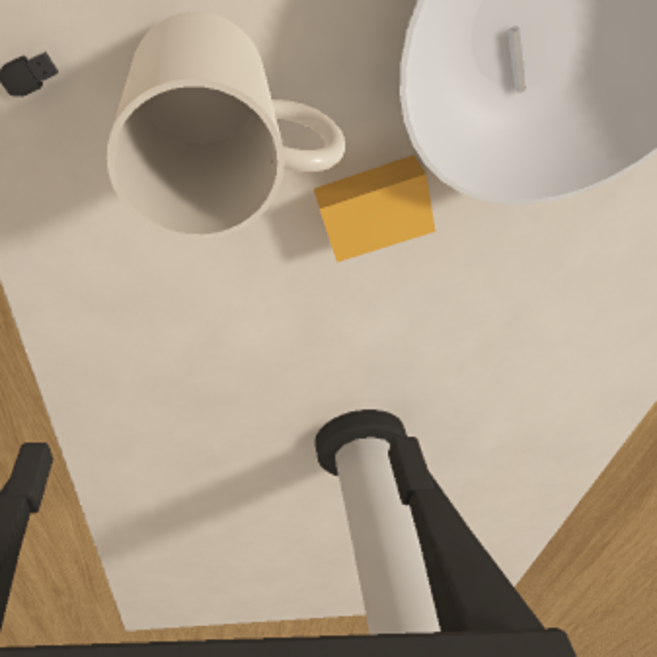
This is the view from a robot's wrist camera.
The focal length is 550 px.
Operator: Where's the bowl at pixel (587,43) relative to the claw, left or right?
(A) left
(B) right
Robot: B
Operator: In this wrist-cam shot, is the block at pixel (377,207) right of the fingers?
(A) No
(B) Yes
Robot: B
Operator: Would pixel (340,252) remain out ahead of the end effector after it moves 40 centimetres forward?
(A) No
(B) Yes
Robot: A
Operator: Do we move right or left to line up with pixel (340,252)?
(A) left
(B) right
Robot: B
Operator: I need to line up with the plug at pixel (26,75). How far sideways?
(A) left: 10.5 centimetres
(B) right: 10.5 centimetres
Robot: A
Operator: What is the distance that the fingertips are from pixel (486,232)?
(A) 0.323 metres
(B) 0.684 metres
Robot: A
